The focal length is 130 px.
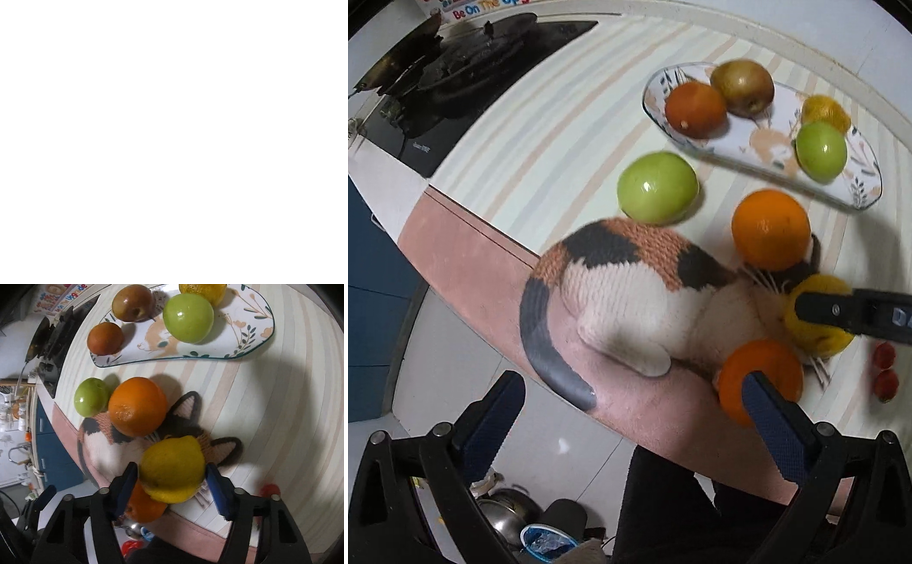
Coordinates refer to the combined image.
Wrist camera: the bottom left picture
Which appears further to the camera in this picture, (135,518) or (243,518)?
(135,518)

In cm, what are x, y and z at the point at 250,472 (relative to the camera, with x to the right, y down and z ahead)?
(8.7, 4.6, 12.1)

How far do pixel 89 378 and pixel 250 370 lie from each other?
0.21 meters

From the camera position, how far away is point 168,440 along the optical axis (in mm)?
113

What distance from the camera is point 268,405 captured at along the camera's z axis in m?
0.11

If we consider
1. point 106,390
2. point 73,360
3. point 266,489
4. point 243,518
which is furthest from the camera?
point 73,360

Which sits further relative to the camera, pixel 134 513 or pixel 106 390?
pixel 106 390

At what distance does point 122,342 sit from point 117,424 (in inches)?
5.50

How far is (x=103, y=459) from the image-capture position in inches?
8.10

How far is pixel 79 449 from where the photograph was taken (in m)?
0.24

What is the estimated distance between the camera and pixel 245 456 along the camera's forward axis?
12.3 centimetres

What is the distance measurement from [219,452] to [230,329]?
141 millimetres

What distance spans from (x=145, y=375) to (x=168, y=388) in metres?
0.04

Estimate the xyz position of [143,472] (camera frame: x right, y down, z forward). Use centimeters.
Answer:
(-2.2, 3.4, 10.4)

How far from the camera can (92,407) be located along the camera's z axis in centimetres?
15.7

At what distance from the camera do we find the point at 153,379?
0.16 meters

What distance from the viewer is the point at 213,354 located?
10.4 cm
